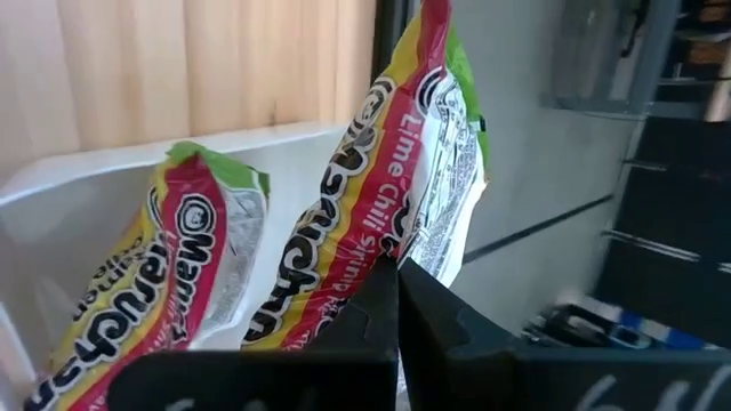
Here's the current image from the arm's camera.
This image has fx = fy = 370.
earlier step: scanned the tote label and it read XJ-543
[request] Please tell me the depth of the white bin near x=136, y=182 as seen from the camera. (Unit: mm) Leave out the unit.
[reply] 196
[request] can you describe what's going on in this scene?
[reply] a dark gripper is at the bottom of the view, right by a shiny noodle packet, with another similar packet leaning in a white container on the left. there's a pale wooden surface behind the container, and the right side shows a grey area with blurry dark stuff in the background.
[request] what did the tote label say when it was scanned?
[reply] the tote label read XJ-543.
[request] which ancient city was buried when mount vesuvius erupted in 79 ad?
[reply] pompeii was buried by that eruption, along with nearby herculaneum.
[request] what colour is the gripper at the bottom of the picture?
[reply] black
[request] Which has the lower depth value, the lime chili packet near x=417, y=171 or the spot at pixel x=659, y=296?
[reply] lime chili packet near x=417, y=171
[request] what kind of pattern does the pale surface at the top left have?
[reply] wood grain
